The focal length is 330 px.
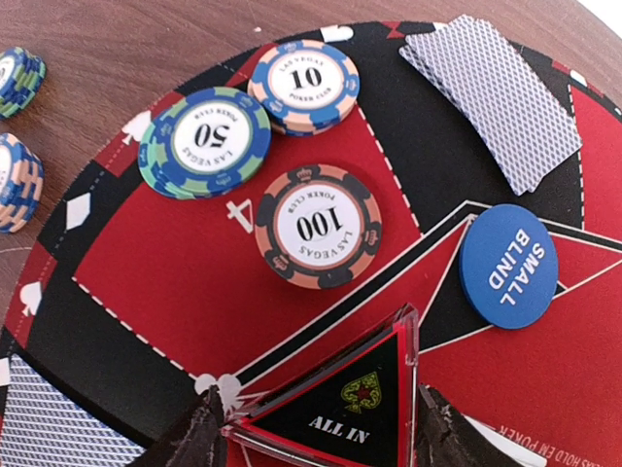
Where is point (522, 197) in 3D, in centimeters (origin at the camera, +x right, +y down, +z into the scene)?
(8.7, -1.4, 12.0)

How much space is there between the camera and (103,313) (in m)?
0.10

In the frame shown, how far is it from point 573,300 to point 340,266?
110 mm

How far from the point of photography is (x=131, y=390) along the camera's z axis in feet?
0.31

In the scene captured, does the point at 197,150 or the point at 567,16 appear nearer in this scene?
the point at 197,150

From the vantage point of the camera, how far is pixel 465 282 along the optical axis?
10.8cm

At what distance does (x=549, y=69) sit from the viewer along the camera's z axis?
13.9cm

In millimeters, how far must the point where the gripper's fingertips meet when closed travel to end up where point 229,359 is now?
33

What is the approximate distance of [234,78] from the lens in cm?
12.2

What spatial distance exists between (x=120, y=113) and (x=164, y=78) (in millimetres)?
25

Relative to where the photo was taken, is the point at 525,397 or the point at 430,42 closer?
the point at 525,397

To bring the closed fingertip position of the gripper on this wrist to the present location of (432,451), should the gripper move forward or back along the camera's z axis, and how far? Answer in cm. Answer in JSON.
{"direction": "back", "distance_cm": 3.0}

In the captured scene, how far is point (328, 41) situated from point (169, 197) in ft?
0.31

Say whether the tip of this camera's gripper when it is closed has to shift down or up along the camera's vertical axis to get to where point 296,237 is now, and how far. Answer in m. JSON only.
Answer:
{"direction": "up", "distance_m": 0.052}

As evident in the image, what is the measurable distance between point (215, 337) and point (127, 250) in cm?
4.4

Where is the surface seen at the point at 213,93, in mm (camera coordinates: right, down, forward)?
(-36, -48, 105)

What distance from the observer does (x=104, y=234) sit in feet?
0.35

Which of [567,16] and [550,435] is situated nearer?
[550,435]

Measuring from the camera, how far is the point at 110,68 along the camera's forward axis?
124 mm

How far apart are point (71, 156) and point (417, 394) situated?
0.16m

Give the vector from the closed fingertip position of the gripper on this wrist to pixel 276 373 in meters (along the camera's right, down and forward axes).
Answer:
(-0.014, -0.008, 0.009)

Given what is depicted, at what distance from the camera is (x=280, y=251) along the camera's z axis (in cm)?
9.9

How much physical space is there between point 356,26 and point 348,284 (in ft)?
0.38

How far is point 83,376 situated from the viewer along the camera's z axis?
9.4cm

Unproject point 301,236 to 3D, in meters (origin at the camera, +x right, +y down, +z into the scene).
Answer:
(-0.004, 0.002, 0.100)
